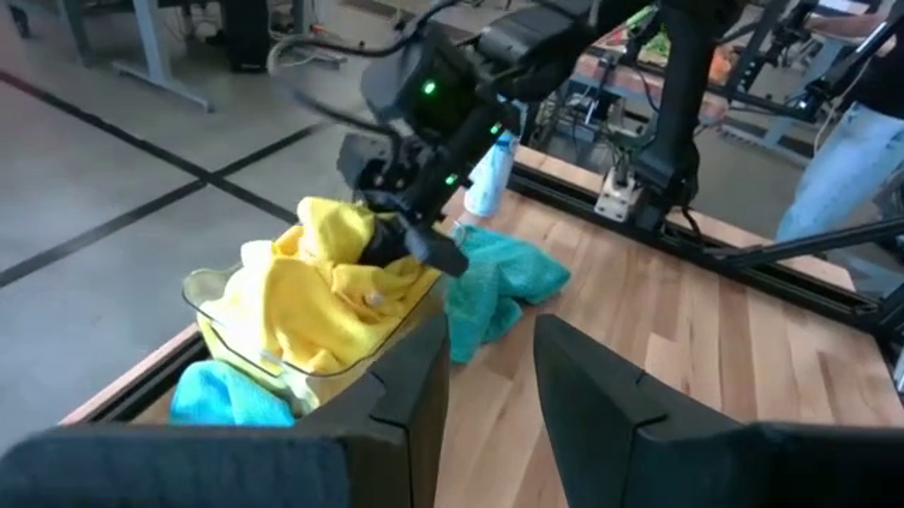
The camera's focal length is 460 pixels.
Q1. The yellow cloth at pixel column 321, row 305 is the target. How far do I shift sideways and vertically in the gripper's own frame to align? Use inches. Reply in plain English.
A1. Aligning the claw with the yellow cloth at pixel column 321, row 305 in the gripper's own frame takes 4.8in to the left and 4.3in down.

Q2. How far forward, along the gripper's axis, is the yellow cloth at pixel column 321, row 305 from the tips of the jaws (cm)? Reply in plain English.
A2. Along the tool axis, the yellow cloth at pixel column 321, row 305 sits beyond the tool tip by 24.5cm.

